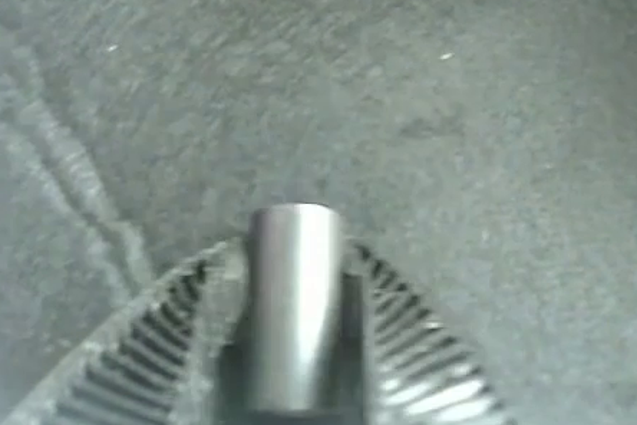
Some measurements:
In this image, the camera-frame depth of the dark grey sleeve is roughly 10 cm.
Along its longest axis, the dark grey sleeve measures 3 cm.
